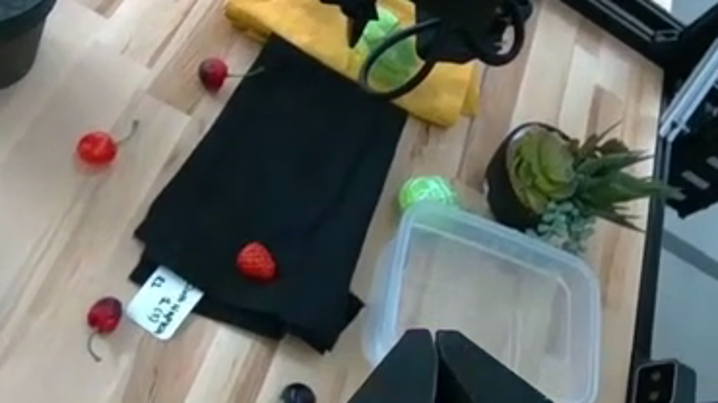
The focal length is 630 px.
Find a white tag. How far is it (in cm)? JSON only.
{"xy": [160, 307], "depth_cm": 43.0}
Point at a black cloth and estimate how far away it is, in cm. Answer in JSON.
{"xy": [276, 183], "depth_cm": 49.5}
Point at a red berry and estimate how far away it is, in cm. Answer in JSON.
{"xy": [255, 260], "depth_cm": 45.2}
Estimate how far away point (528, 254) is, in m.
0.488
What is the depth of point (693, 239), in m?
2.003
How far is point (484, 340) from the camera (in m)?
0.536
